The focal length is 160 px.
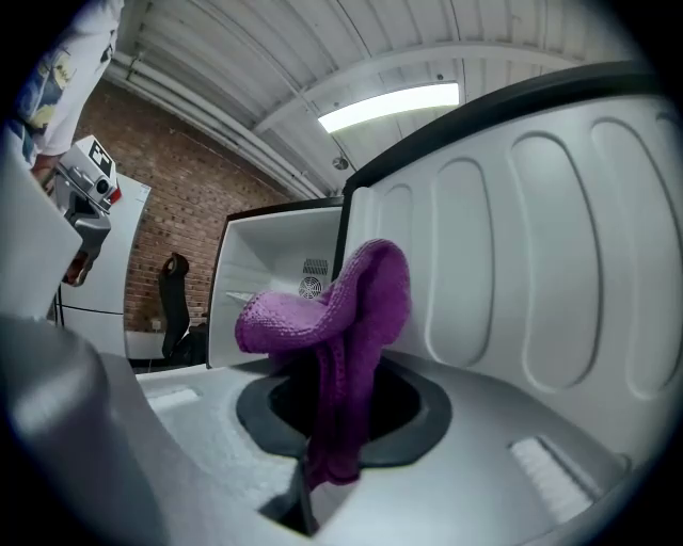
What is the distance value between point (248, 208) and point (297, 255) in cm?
179.9

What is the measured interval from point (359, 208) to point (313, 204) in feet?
0.512

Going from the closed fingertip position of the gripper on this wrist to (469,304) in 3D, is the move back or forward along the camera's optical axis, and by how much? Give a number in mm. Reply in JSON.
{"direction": "back", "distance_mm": 29}

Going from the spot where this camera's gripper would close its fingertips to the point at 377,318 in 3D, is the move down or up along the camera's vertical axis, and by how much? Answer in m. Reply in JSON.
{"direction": "up", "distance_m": 0.026}

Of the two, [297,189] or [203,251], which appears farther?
[297,189]

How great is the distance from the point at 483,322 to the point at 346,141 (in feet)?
7.348

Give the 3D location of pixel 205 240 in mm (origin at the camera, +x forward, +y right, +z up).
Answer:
(1369, -1459, 303)

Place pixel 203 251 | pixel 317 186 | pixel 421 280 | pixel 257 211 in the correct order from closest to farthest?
pixel 421 280 → pixel 257 211 → pixel 203 251 → pixel 317 186

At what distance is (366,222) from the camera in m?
0.154

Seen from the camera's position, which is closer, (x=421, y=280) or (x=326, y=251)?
(x=421, y=280)

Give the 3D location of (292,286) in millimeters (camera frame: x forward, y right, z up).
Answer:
(474, -158, -51)

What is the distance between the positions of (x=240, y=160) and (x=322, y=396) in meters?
2.393

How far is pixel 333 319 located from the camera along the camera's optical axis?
0.262ft

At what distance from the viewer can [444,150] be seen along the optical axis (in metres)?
0.101

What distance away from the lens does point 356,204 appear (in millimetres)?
159

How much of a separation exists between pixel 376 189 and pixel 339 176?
259.3cm

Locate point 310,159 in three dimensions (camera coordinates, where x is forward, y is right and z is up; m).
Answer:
(2.032, -0.502, 1.583)

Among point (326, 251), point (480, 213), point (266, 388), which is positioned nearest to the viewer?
point (266, 388)

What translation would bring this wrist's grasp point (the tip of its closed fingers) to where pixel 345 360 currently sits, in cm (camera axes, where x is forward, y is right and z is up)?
(-2.0, 0.7, 0.0)

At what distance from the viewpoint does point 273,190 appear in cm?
204.8

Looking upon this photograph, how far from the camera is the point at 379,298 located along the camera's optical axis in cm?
8.9

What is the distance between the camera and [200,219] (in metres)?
1.291

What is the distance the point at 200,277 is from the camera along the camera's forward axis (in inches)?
52.97

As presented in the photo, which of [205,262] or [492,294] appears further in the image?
[205,262]

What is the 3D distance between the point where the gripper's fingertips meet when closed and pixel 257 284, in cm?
46.2

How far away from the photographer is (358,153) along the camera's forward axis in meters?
1.825

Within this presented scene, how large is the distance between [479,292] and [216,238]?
2064 mm
